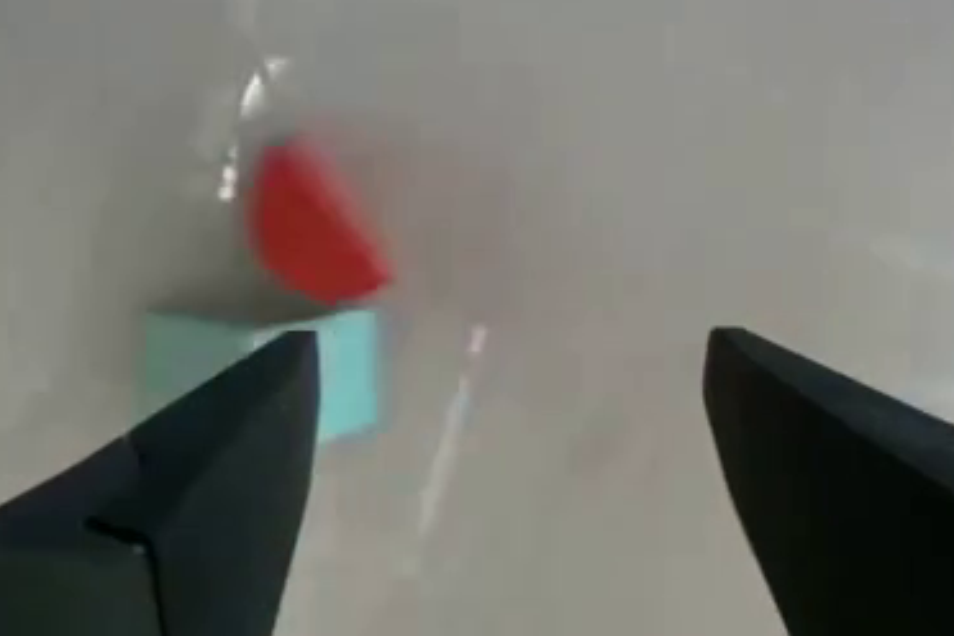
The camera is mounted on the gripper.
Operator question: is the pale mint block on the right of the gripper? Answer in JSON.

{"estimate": false}

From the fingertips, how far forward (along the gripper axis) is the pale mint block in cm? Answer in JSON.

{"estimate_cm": 7.9}

